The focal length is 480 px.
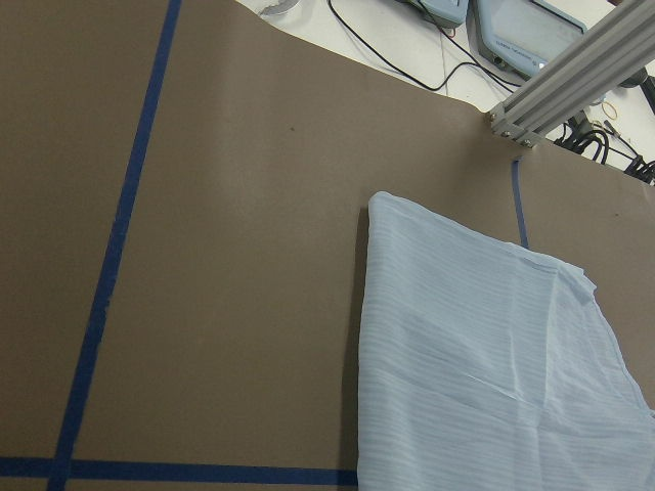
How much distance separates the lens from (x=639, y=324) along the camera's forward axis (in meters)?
0.556

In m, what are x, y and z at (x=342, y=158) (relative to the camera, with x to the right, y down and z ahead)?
(0.013, -0.085, 0.449)

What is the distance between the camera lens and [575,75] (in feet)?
1.569

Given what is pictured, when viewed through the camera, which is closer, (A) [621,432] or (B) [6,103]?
(B) [6,103]

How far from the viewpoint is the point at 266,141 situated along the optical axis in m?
0.415

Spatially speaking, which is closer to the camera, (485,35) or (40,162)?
(40,162)

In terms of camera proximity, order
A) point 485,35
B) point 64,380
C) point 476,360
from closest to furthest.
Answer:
point 64,380
point 476,360
point 485,35

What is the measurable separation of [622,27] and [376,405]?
40.5 centimetres

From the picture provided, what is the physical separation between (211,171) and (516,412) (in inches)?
13.14

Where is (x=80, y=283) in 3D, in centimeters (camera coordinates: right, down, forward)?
(-15.8, 2.3, 30.4)

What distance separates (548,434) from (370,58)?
1.752 feet

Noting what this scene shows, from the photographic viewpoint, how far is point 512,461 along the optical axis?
0.397 meters

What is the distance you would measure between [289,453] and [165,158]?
235 mm

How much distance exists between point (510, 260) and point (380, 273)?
0.544 feet

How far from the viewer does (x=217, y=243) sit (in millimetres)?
357

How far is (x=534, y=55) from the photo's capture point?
84.5 centimetres

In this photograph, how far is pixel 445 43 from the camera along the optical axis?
2.592ft

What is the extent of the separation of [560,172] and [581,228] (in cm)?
7.8

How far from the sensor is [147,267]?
328 millimetres

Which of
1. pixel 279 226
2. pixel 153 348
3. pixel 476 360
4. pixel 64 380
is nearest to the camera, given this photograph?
pixel 64 380

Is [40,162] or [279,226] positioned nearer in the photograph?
[40,162]

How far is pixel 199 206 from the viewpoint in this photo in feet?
1.191

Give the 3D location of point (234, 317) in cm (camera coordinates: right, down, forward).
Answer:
(-6.7, 5.0, 34.1)
